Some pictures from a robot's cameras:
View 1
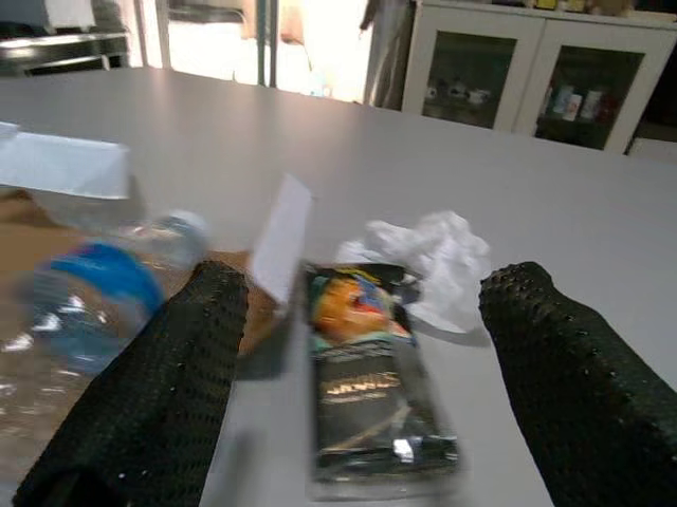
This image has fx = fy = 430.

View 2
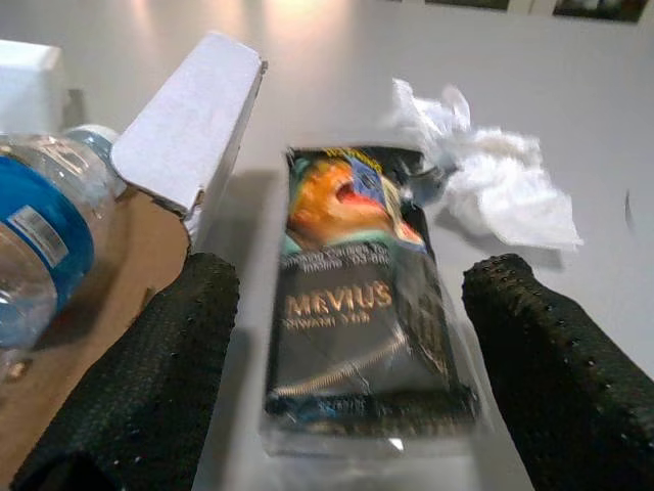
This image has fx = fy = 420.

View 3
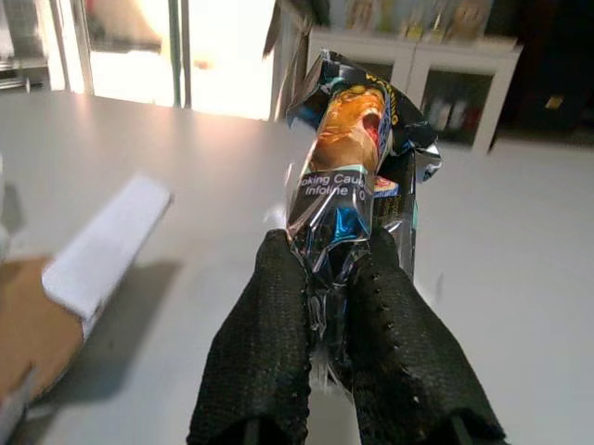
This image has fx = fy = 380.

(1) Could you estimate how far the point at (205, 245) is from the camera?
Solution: 24.8cm
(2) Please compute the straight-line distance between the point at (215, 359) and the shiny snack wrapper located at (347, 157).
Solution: 5.9cm
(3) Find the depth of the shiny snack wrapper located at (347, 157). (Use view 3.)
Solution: 9.7cm
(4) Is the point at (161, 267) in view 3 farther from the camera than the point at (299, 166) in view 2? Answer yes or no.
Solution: yes
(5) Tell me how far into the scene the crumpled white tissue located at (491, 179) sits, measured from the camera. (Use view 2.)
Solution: 15.1cm
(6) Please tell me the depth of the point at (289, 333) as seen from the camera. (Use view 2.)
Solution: 9.9cm
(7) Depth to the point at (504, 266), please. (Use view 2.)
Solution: 9.2cm
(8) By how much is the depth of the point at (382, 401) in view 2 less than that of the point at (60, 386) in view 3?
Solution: 5.5cm
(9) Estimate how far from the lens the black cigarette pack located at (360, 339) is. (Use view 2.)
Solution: 9.7cm
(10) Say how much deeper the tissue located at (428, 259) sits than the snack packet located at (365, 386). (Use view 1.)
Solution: 7.8cm
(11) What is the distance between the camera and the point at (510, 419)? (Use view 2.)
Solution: 8.2cm
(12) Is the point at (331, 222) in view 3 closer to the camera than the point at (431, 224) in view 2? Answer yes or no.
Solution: yes
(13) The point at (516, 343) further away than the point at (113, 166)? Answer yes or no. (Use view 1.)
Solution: no
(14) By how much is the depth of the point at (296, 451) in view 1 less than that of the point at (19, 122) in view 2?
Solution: 3.1cm
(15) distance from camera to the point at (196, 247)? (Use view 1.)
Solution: 23.8cm
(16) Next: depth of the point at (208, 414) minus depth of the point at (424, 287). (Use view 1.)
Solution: -15.4cm
